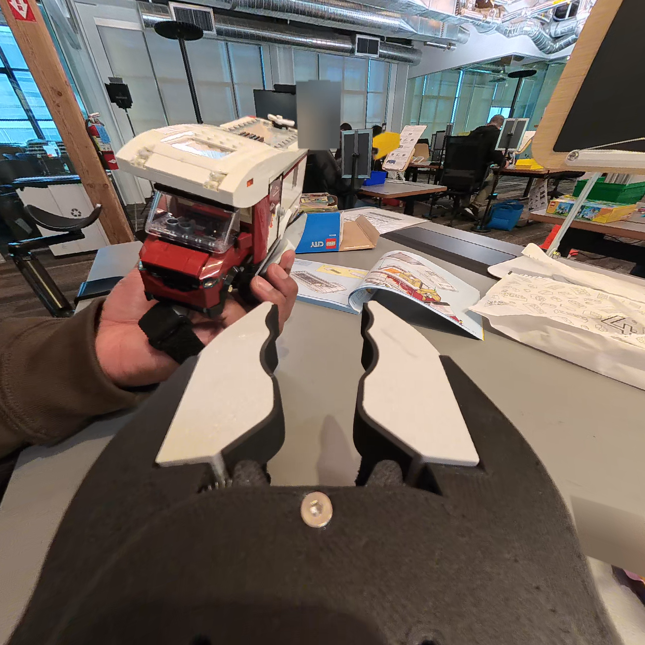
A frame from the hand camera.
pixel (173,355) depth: 7.0 inches
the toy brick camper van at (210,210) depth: 6.2 inches
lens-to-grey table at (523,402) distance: 9.0 inches
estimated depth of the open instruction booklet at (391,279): 13.2 inches
